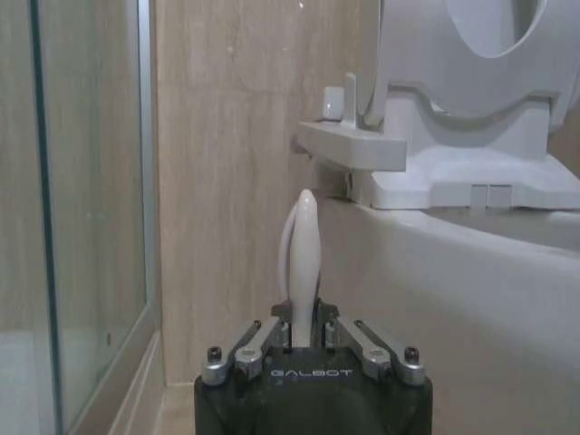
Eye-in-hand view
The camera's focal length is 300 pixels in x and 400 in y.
Camera distance of the spot at pixel column 397, row 198? roughly 41.3 cm
Which is more close to camera, the spot at pixel column 467, row 296 or the spot at pixel column 536, row 81? the spot at pixel column 467, row 296
The spot at pixel column 413, row 28 or the spot at pixel column 509, row 256: which one is nearer the camera? the spot at pixel column 509, row 256
Estimate the distance between the camera and the spot at pixel column 464, row 136. roughly 50.7 cm
From where this photo was taken, how far away is the spot at pixel column 298, row 20? roughly 76.3 cm
